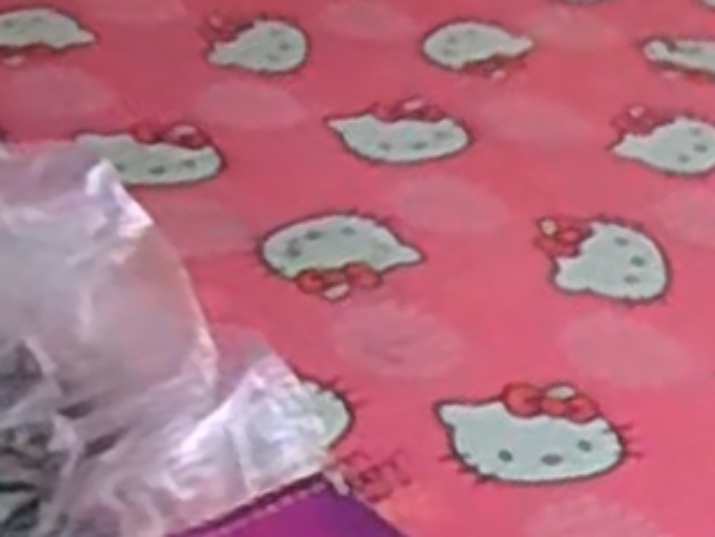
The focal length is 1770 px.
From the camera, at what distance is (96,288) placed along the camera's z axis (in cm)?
81.6

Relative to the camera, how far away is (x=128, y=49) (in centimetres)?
120.6

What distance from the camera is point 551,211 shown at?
100.9 centimetres

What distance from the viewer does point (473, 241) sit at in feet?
3.190

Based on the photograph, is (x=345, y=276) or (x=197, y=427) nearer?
(x=197, y=427)

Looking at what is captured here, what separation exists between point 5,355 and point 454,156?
369mm

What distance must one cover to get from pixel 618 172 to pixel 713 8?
0.919 ft

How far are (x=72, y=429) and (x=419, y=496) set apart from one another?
14.9 centimetres

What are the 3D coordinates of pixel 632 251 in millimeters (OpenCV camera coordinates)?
(151, -10, 964)

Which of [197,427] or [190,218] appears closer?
[197,427]

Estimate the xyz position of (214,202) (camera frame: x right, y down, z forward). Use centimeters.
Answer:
(-7.8, -3.6, 97.6)

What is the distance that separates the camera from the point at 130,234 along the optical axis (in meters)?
0.836

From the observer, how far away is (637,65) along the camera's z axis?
3.872 ft

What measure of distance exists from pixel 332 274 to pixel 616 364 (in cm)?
15.5

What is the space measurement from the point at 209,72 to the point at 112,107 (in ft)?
0.250

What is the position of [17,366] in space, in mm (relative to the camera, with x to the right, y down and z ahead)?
(-147, 43, 776)

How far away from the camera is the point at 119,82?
111.7 centimetres

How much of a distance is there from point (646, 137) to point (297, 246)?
262mm

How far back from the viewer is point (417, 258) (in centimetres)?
94.6

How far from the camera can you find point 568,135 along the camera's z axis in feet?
3.591
